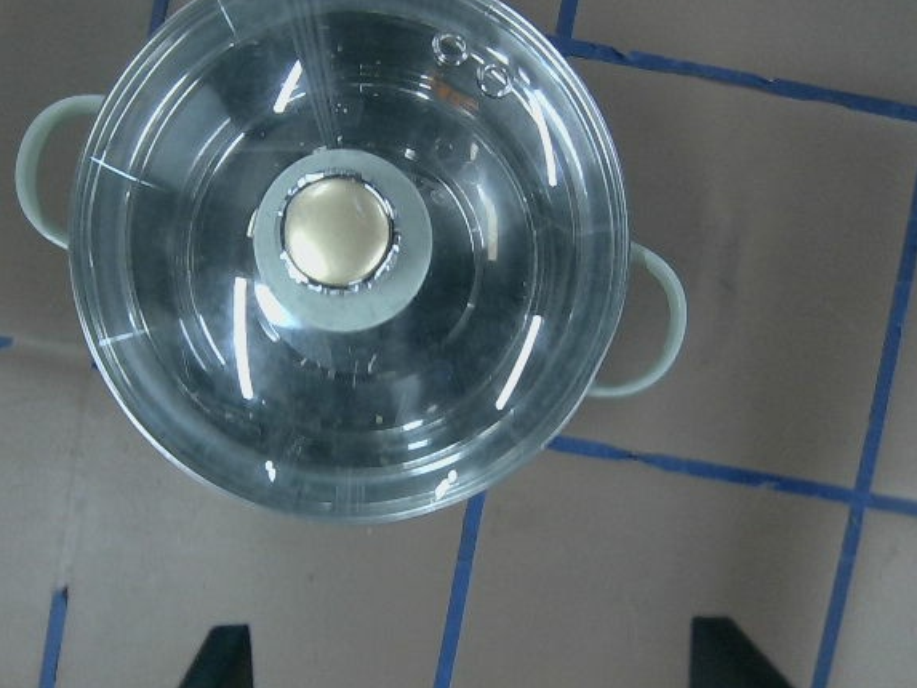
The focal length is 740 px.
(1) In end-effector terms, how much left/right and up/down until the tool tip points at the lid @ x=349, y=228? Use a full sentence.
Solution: Aiming the tool tip at the lid @ x=349, y=228 without moving forward requires 3.4 cm left and 9.6 cm up.
